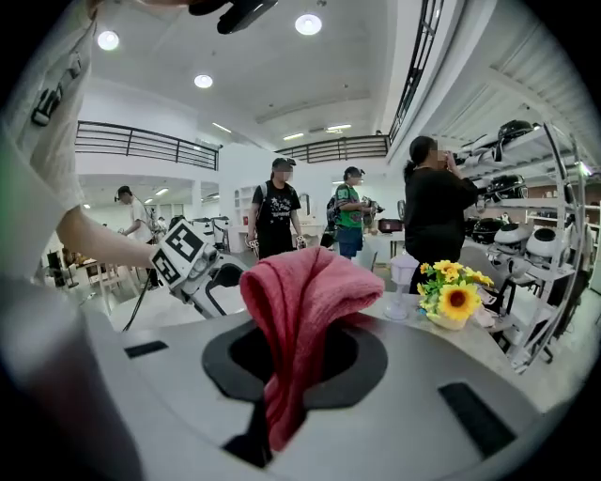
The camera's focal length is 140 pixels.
> Relative to the surface at [402, 126], how far back does the surface at [315, 206] sit (m)?
Approx. 1.63 m.
> Please tell me the depth of the surface at [208, 219] as seen from the camera. [m]
Approx. 3.72 m.
> Could you estimate how far the surface at [192, 190] is from the camera (m)?
Approx. 3.70 m.
> Could you estimate how far the surface at [384, 177] is from the camera (m)?
Approx. 4.06 m.
